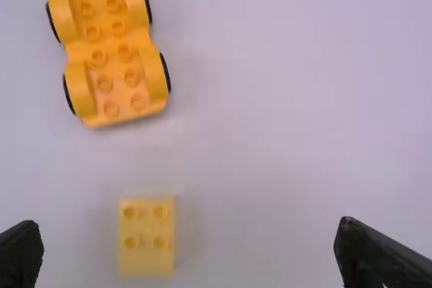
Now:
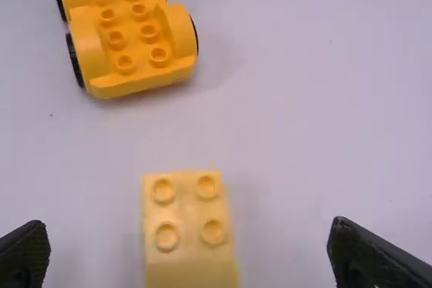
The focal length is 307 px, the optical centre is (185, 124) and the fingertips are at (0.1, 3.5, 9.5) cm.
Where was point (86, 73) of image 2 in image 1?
[78, 112]
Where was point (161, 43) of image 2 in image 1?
[139, 87]
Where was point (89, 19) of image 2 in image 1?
[81, 66]
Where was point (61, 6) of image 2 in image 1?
[57, 36]
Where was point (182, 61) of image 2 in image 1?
[155, 105]
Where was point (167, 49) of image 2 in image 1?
[144, 93]
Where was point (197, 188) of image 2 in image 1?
[153, 214]
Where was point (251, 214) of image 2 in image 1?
[195, 218]
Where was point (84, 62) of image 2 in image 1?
[76, 105]
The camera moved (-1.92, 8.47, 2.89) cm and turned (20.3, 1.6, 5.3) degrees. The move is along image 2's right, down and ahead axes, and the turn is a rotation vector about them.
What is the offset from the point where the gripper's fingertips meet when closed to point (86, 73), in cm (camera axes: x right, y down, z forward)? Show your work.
Match in image 1: (78, 112)
Lens distortion: small
Without the rotation = (78, 112) rotated by (-20.3, -1.6, -5.3) degrees = (66, 236)
Disparity in y = 236 - 73 = 163 px
Pixels from centre = 236 - 124 = 112 px
Depth = (focal length * move down - pixels from centre * move ahead) / disparity = (307 * 8.47 - 112 * 2.89) / 163 = (2600.29 - 323.68) / 163 = 2276.61 / 163 = 14.0 cm
Right of the camera = (x - centre x) * depth / focal length = (86 - 185) * 14.0 / 307 = -4.5 cm
Down from the camera = (y - centre y) * depth / focal length = (73 - 124) * 14.0 / 307 = -2.3 cm
Offset = (right, down, depth) - fingertips = (-4.5, -2.3, 14.0) - (0.1, 3.5, 9.5) = (-4.6, -5.8, 4.5) cm
Would closing now pinch that exact spot? no
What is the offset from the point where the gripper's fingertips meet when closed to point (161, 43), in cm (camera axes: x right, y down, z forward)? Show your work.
Match in image 1: (139, 87)
Lens distortion: small
Without the rotation = (139, 87) rotated by (-20.3, -1.6, -5.3) degrees = (131, 202)
Disparity in y = 202 - 43 = 159 px
Pixels from centre = 202 - 124 = 78 px
Depth = (focal length * move down - pixels from centre * move ahead) / disparity = (307 * 8.47 - 78 * 2.89) / 159 = (2600.29 - 225.42) / 159 = 2374.87 / 159 = 14.9 cm
Right of the camera = (x - centre x) * depth / focal length = (161 - 185) * 14.9 / 307 = -1.2 cm
Down from the camera = (y - centre y) * depth / focal length = (43 - 124) * 14.9 / 307 = -3.9 cm
Offset = (right, down, depth) - fingertips = (-1.2, -3.9, 14.9) - (0.1, 3.5, 9.5) = (-1.3, -7.4, 5.4) cm
Would closing now pinch that exact spot? no
